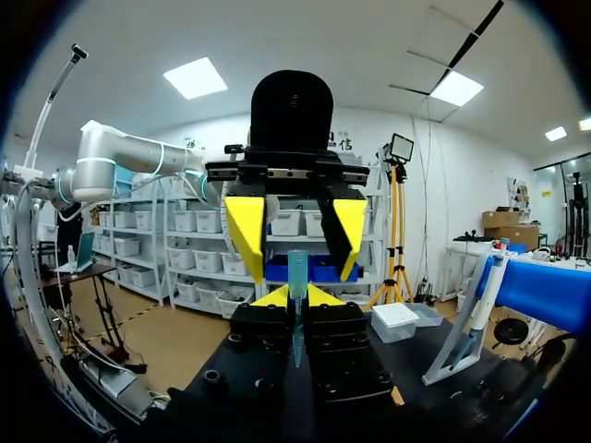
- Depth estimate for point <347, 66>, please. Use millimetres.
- 1516 millimetres
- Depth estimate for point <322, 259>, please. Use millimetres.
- 2098 millimetres
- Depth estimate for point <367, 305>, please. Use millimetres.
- 1570 millimetres
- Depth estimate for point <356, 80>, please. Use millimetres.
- 1734 millimetres
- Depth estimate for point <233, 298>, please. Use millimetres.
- 1868 millimetres
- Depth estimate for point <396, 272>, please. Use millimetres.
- 1818 millimetres
